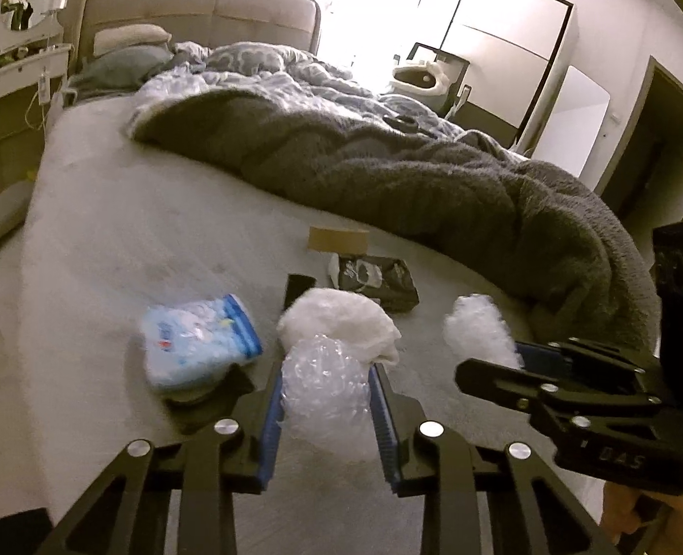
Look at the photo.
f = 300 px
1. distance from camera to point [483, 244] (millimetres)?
About 316 millimetres
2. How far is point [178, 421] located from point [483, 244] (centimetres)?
About 33.0 centimetres
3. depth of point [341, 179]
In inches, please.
About 12.7 inches
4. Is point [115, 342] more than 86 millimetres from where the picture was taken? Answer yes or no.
Yes
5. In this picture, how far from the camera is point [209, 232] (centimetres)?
About 26.4 centimetres
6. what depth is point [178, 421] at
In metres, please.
About 0.134 metres
